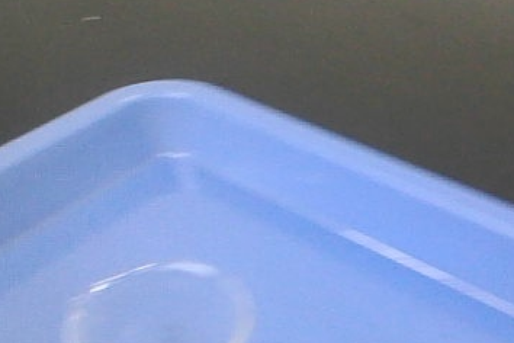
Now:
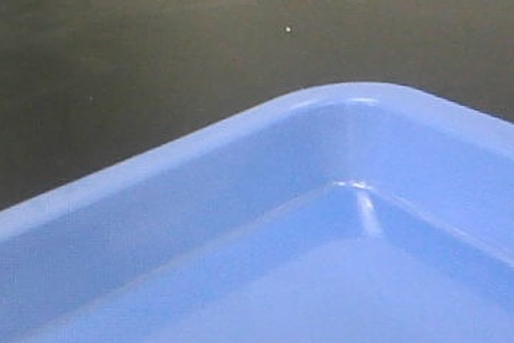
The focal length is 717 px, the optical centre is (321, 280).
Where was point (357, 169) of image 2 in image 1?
[176, 143]
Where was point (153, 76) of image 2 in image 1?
out of view
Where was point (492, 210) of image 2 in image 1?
[275, 172]
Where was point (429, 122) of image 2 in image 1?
[226, 111]
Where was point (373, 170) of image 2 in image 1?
[188, 145]
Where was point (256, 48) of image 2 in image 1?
[66, 36]
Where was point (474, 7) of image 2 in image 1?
[247, 4]
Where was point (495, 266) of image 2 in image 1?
[280, 210]
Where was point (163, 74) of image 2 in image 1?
out of view
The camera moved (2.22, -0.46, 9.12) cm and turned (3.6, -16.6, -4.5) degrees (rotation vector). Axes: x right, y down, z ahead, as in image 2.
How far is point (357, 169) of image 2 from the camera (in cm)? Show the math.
Match in image 1: (176, 143)
Lens distortion: small
Without the rotation = (176, 143) rotated by (-3.6, 16.6, 4.5) degrees = (395, 188)
Parallax in x = 395 − 357 = 38 px
Pixels from centre = 395 − 321 = 74 px
Depth = (focal length × move right − pixels from centre × move ahead) ÷ parallax = (717 × 2.22 − 74 × 9.12) ÷ 38 = (1591.74 − 674.88) ÷ 38 = 916.86 ÷ 38 = 24.1 cm
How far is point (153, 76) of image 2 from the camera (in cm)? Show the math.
Match in image 1: out of view, so can't triangulate
Estimated depth ≈ 33.9 cm
